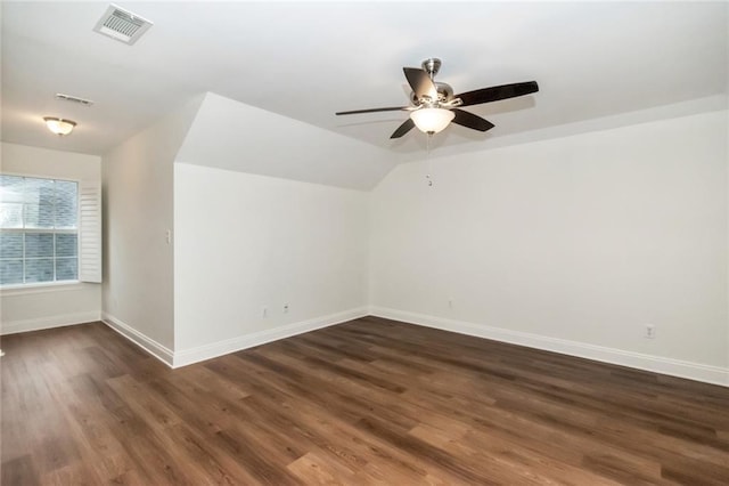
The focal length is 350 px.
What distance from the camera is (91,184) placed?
16.7ft

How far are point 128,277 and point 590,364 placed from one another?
5.51 meters

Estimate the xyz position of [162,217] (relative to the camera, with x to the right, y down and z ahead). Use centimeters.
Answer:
(-214, -27, 371)

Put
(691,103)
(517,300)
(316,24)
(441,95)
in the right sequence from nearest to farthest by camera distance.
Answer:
1. (316,24)
2. (441,95)
3. (691,103)
4. (517,300)

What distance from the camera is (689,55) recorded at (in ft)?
7.79

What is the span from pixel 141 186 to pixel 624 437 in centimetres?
512

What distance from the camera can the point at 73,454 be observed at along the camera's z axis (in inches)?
83.3

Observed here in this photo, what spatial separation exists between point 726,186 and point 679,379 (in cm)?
180

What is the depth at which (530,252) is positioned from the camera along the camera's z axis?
166 inches

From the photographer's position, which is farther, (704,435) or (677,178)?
(677,178)

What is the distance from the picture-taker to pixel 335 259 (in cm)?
532

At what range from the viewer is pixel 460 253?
481cm

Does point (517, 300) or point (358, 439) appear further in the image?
point (517, 300)

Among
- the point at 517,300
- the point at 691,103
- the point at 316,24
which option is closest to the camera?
the point at 316,24

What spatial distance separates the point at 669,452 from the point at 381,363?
2.27 meters

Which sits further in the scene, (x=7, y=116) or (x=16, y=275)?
(x=16, y=275)

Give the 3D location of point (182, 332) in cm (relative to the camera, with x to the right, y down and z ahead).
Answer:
(-184, 91, 356)

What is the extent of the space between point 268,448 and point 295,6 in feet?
8.42

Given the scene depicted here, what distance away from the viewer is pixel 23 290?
470 cm

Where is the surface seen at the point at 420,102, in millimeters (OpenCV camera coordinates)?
(375, -937, 2336)

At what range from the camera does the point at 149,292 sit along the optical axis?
3992 millimetres

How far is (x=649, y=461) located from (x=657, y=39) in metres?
2.56

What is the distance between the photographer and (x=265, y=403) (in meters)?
2.76
